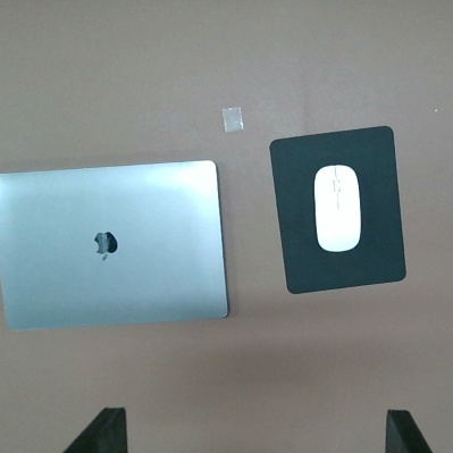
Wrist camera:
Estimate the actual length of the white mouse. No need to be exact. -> Approximately 11 cm.
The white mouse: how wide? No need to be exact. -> Approximately 6 cm.
